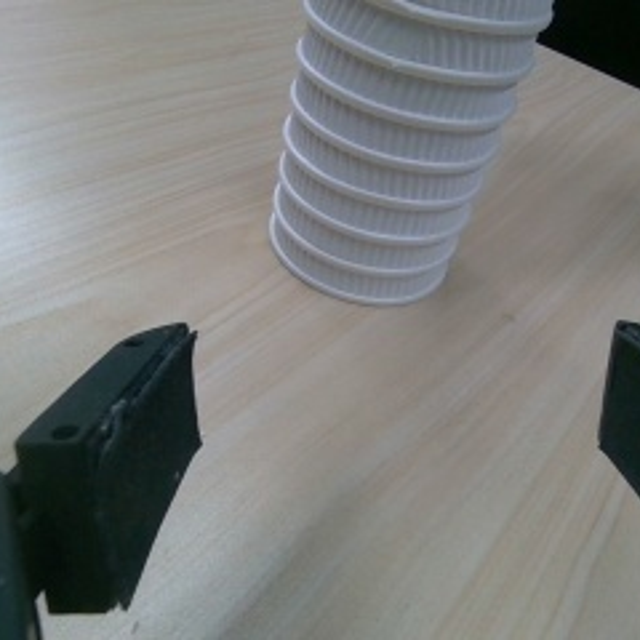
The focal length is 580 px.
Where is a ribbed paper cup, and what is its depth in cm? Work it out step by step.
Location: (369, 286)
Edge pixels: (276, 247), (429, 292)
Size in pixels = √((429 - 276)² + (292 - 247)²) = 159 px
Physical size ≈ 6.4 cm
Depth = focal length × physical size / size in pixels = 580 × 6.4 / 159 = 23.3 cm
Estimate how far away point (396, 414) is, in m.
0.193
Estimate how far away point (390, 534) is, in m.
0.162
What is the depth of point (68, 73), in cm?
31.2
